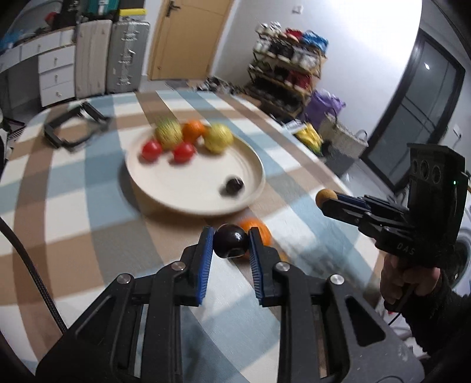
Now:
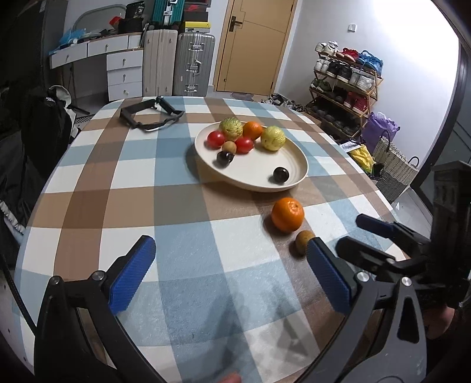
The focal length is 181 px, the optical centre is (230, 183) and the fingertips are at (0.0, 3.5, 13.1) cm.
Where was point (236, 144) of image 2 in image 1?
[176, 153]
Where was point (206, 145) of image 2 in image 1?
[140, 160]
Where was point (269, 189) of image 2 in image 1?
[225, 210]
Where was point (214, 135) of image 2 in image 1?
[149, 146]
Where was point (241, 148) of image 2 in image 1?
[182, 156]
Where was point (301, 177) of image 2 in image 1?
[258, 183]
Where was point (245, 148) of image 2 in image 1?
[187, 156]
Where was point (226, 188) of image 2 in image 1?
[173, 217]
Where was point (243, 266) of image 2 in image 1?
[212, 316]
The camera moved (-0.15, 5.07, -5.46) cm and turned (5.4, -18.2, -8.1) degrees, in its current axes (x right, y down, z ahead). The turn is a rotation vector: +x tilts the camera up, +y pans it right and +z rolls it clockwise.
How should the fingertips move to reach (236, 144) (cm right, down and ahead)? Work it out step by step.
Match in image 1: (176, 153)
Lens distortion: small
Without the rotation = (176, 153) rotated by (-5.4, 18.2, 8.1) degrees = (238, 168)
Disparity in y = 168 - 144 = 24 px
Pixels from centre = 168 - 183 = -15 px
Depth = (focal length * move down - pixels from centre * move ahead) / disparity = (181 * 5.07 - (-15) * (-5.46)) / 24 = (917.67 - 81.9) / 24 = 835.77 / 24 = 34.8 cm
Right of the camera = (x - centre x) * depth / focal length = (236 - 230) * 34.8 / 181 = 1.2 cm
Down from the camera = (y - centre y) * depth / focal length = (144 - 183) * 34.8 / 181 = -7.5 cm
Offset = (right, down, depth) - fingertips = (1.2, -7.5, 34.8) - (0.0, 3.5, 13.1) = (1.2, -11.0, 21.7) cm
Would closing now pinch that exact spot? no
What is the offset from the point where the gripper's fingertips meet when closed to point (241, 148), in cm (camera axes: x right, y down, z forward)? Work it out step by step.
Match in image 1: (182, 156)
Lens distortion: small
Without the rotation = (182, 156) rotated by (-5.4, 18.2, 8.1) degrees = (244, 172)
Disparity in y = 172 - 148 = 24 px
Pixels from centre = 172 - 183 = -11 px
Depth = (focal length * move down - pixels from centre * move ahead) / disparity = (181 * 5.07 - (-11) * (-5.46)) / 24 = (917.67 - 60.06) / 24 = 857.61 / 24 = 35.7 cm
Right of the camera ~ 2.2 cm
Down from the camera ~ -7.1 cm
Offset = (right, down, depth) - fingertips = (2.2, -7.1, 35.7) - (0.0, 3.5, 13.1) = (2.2, -10.6, 22.6) cm
Would closing now pinch that exact spot? no
